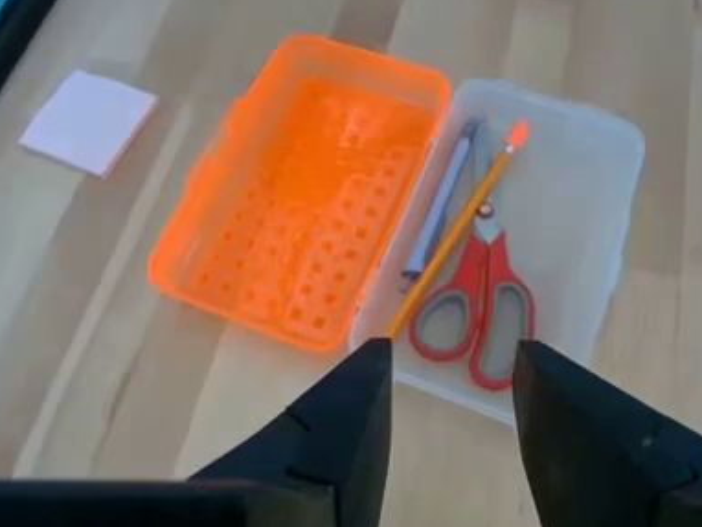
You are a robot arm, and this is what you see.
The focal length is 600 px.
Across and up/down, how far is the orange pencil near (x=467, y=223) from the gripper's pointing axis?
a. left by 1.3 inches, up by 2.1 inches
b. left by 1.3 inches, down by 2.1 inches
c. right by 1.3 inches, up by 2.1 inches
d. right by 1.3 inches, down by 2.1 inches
d.
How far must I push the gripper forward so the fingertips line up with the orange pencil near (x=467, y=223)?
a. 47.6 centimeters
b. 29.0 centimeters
b.
